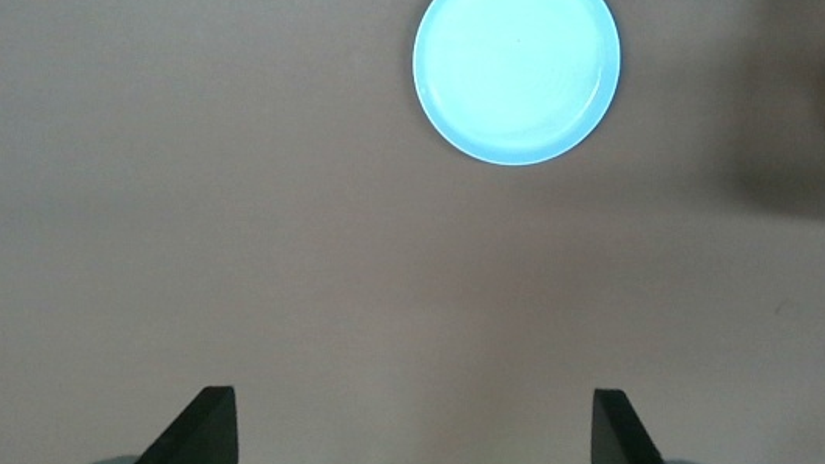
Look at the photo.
Counting only the direction the gripper points, the blue plate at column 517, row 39 is ahead of the jaw tips by 40.0 cm.
In the tool frame, the up-or-down offset from the tool line to the blue plate is 16.9 cm up.
The blue plate lies to the gripper's right.
